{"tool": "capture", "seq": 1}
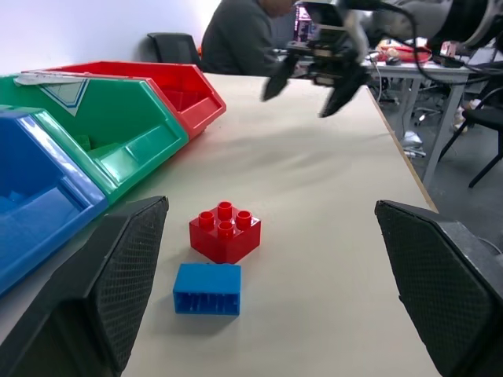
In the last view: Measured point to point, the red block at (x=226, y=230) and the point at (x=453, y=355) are 12.8 centimeters apart.
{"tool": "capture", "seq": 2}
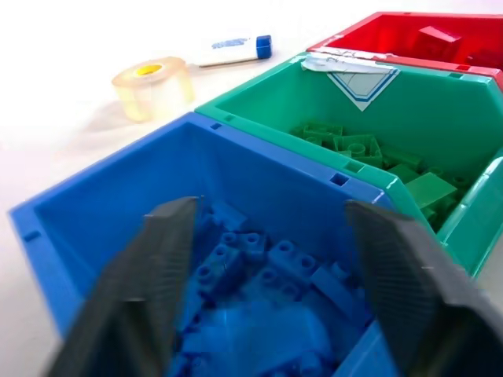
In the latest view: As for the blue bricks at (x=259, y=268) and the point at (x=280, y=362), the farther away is the blue bricks at (x=259, y=268).
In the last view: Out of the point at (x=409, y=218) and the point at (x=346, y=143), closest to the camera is the point at (x=409, y=218).
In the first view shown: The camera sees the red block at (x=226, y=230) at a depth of 17.9 centimeters.
